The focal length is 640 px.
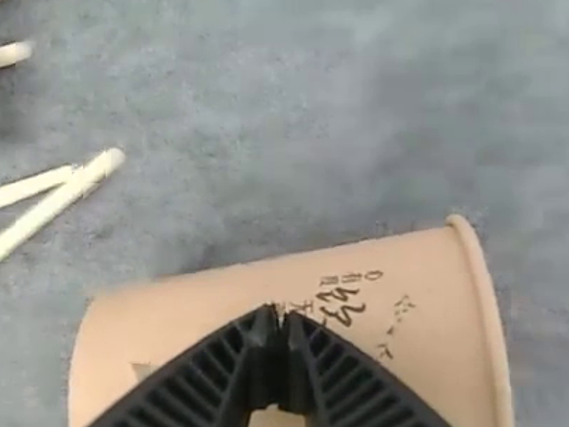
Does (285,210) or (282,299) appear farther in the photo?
(285,210)

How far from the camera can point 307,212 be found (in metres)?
0.190

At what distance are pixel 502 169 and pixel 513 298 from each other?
3.9cm

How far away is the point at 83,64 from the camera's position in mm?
201

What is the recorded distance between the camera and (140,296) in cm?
15.7

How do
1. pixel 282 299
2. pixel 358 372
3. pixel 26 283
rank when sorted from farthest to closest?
1. pixel 26 283
2. pixel 282 299
3. pixel 358 372

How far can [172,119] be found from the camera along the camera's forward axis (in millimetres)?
197

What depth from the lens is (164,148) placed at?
0.195 meters

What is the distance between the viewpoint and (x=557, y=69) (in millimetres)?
200

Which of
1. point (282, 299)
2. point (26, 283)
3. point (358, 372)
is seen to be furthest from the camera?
point (26, 283)

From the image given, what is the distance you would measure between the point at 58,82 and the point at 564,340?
6.68 inches

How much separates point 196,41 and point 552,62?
112mm

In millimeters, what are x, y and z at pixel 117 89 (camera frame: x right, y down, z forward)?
(-51, -38, 199)

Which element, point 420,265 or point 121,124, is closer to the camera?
point 420,265

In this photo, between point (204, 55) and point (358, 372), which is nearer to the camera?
point (358, 372)

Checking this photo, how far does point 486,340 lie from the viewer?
0.405ft

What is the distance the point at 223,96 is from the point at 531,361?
0.396ft

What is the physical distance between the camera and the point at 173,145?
0.639 ft

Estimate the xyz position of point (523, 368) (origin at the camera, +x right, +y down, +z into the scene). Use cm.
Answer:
(6.8, 4.4, 18.0)

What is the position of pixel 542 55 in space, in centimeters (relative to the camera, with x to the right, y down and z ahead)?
(8.2, -5.0, 20.1)

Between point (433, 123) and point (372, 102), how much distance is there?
2.0 cm

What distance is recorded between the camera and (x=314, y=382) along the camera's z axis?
0.109 meters
